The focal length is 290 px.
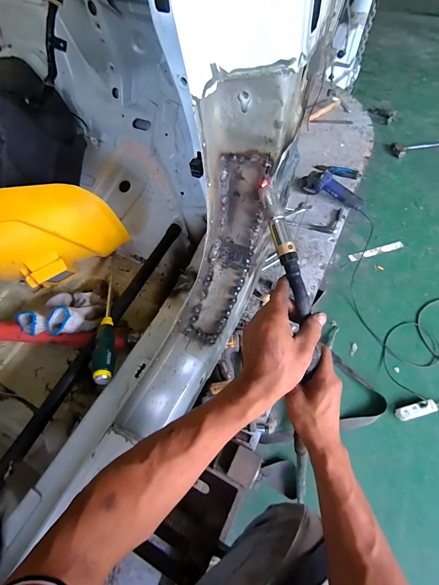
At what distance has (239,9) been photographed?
0.770ft

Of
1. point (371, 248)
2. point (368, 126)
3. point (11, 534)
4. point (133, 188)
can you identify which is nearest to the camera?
point (11, 534)

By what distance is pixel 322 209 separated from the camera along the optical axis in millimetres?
1260

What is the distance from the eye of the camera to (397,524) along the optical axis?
1090mm

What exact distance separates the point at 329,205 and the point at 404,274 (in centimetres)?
76.0

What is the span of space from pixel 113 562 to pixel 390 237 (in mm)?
2105

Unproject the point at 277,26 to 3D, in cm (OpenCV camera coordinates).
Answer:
(5.0, -23.0, 24.7)

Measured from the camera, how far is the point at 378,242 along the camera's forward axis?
185.7 cm

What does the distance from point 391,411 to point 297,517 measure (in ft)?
3.634

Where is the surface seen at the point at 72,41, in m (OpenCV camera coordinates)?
(-0.369, -0.630, 0.716)

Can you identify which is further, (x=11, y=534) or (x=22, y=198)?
(x=22, y=198)

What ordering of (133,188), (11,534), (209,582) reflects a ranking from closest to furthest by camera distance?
(11,534) < (209,582) < (133,188)

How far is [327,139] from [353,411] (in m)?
1.419

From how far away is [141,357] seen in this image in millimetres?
465

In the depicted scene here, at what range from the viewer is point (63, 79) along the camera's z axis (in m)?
0.768

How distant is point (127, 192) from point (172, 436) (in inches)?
25.33

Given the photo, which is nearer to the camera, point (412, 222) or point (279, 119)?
point (279, 119)

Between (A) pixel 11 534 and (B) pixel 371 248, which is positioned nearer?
(A) pixel 11 534

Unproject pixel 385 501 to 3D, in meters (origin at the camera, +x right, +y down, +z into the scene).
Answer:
(0.662, 0.832, 1.138)

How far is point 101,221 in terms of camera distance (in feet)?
1.876

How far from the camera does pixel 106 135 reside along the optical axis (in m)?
0.798

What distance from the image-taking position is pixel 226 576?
399mm

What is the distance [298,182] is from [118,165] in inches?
33.71
